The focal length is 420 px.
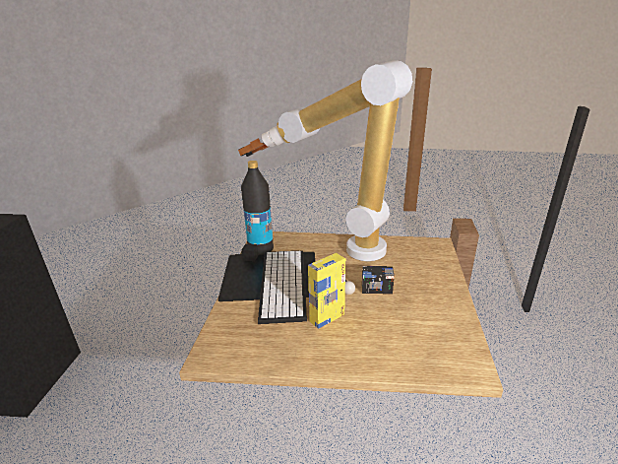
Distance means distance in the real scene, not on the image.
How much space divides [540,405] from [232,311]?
1.659 m

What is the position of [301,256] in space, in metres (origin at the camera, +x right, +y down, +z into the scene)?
(-0.023, 0.082, 1.405)

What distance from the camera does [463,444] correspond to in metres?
1.789

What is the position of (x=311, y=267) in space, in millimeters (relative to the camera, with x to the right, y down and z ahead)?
(7, 87, 1037)

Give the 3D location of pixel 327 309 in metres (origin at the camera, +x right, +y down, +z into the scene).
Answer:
(0.049, 0.204, 1.099)

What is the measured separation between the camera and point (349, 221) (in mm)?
1367

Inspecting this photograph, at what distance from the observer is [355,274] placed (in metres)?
1.328

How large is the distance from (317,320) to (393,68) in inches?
27.11

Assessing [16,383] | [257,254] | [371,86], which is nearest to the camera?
[371,86]

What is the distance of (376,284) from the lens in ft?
3.995

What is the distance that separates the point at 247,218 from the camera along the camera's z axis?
1.396 metres

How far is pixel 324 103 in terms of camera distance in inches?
52.63

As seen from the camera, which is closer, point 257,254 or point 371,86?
point 371,86

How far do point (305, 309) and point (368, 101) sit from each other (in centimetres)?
61.3

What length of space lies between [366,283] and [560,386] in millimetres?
1524

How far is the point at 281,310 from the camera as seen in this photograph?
3.780 ft

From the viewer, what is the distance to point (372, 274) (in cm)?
120.8

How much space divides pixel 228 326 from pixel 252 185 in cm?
44.8

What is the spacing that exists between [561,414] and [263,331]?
1653mm

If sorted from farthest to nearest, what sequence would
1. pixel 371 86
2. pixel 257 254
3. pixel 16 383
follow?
pixel 16 383
pixel 257 254
pixel 371 86

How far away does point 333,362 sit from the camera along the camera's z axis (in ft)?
3.282

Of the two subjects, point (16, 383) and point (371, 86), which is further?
point (16, 383)
